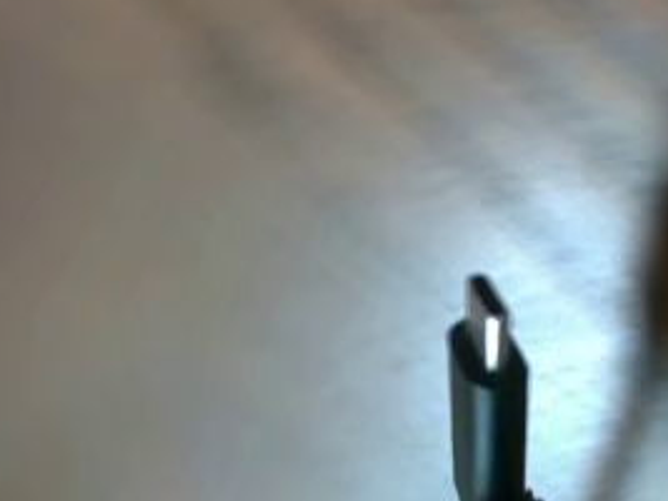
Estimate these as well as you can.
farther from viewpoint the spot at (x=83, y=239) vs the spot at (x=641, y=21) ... The spot at (x=83, y=239).
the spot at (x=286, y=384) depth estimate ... 0.15 metres.
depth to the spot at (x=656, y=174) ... 0.09 metres.
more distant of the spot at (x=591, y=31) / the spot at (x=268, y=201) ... The spot at (x=268, y=201).
